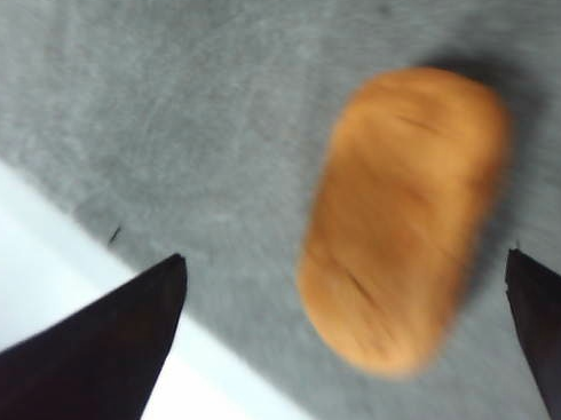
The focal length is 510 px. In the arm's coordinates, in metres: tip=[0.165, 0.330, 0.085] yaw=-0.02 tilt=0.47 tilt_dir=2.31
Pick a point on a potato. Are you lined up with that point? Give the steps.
Potato: at (405, 215)
Where the gripper would land: (363, 259)
Gap right in the image ≈ 0.012 m
Gap up in the image ≈ 0.012 m
Image right, in the arm's axes = (cos(yaw), sin(yaw)) = (cos(-0.02), sin(-0.02)) = (1.000, -0.020)
Image up, in the arm's axes = (-sin(yaw), cos(yaw)) = (0.020, 1.000)
Move = gap right · image right + gap up · image up = 0.012 · (1.000, -0.020) + 0.012 · (0.020, 1.000) = (0.012, 0.012) m
Goal = tip + move = (0.165, 0.330) + (0.012, 0.012) = (0.177, 0.342) m
Distance to move = √(0.012² + 0.012²) = 0.017 m
Lined up (within 0.02 m)? 0.017 < 0.02, so yes
